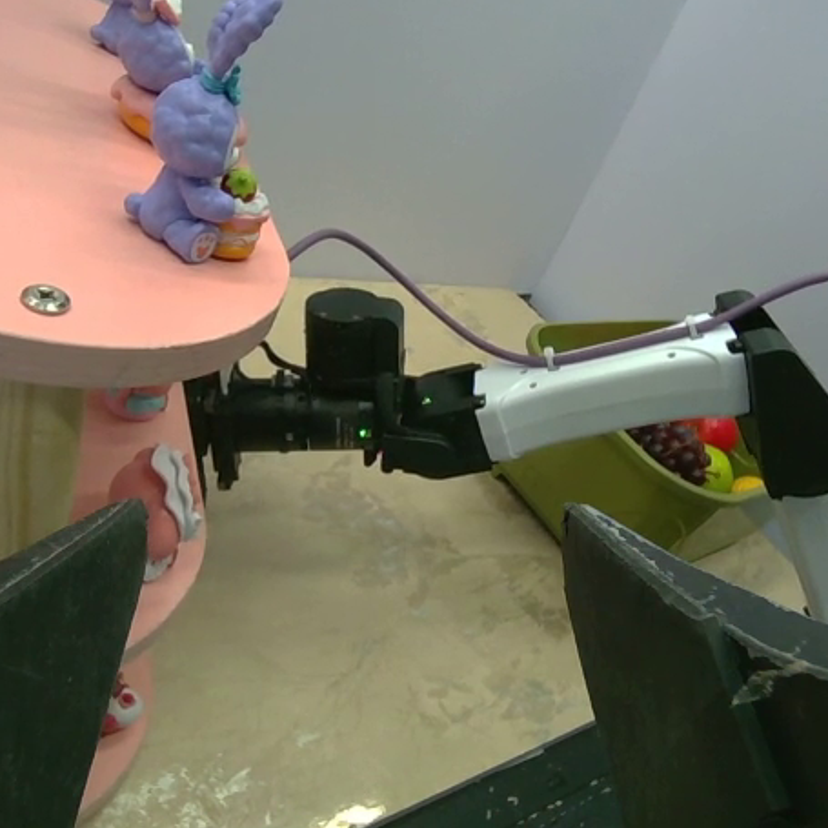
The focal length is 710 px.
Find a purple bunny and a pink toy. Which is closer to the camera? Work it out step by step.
Purple bunny: pixel (182, 210), depth ≈ 24.8 cm
Pink toy: pixel (153, 479), depth ≈ 30.8 cm
Compare the depths: 24.8 < 30.8
Closer to the camera: purple bunny
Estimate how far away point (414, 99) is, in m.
0.940
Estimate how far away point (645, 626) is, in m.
0.101
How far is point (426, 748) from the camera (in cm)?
53.0
